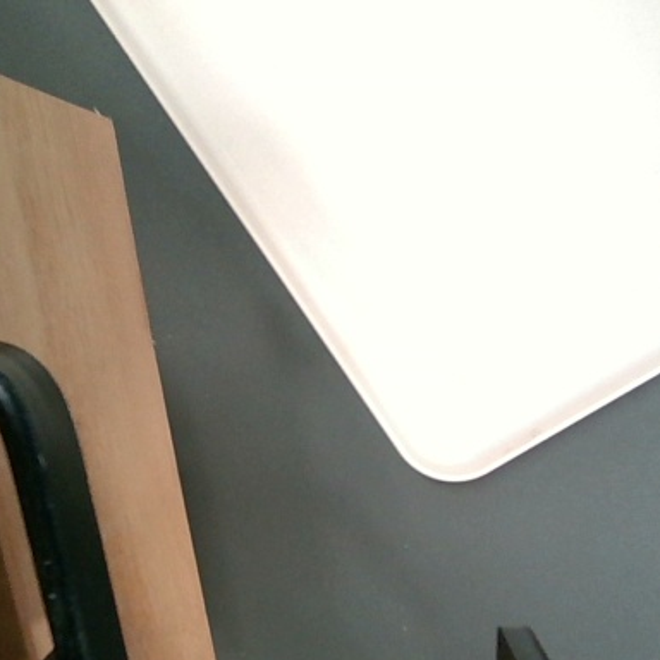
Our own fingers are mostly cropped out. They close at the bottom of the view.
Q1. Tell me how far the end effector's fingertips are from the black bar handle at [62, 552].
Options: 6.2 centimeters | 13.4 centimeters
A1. 6.2 centimeters

